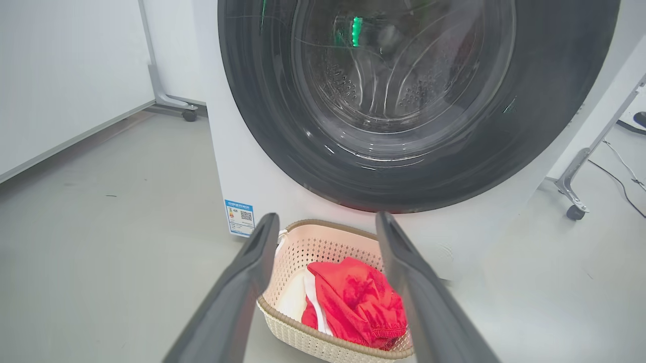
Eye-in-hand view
Depth estimate for the washing machine at (242, 167), please. Measure in centimeters.

about 44.0cm

Estimate the distance from the camera to pixel (570, 18). Measure in centimeters.

about 23.4cm

Give me the direct distance from the washing machine at (242, 167) to pixel (70, 244). Measure in centimeters.

about 38.5cm

Next, the distance between pixel (570, 18) and pixel (288, 104). Measure in centimeters.

about 32.6cm

How far is pixel (288, 104) from where the picture was taken? Measure in centimeters.

about 34.7cm

Give the depth of pixel (147, 96) relative to the camera. Measure in centimeters.

about 89.3cm

Less than 20cm between the lens and pixel (70, 244)?

no

